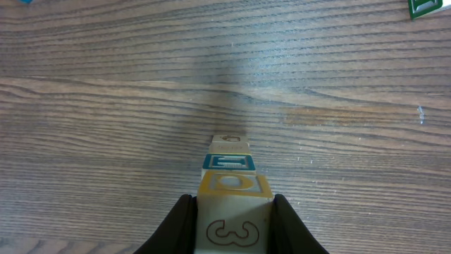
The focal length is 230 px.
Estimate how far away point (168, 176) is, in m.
0.219
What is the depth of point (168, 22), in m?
0.197
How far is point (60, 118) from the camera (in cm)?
21.2
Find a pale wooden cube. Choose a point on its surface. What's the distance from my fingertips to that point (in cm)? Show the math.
Where the fingertips would meet: pixel (224, 208), depth ≈ 9.5 cm
Pale wooden cube: pixel (235, 196), depth ≈ 8.4 cm
Forward = object depth - fingertip depth = 8.4 - 9.5 = -1.1 cm
Right of the fingertips ≈ 0.4 cm
Down from the fingertips ≈ -0.9 cm
Total distance = √(forward² + right² + down²) = √((-1.1)² + 0.4² + (-0.9)²) = 1.5 cm
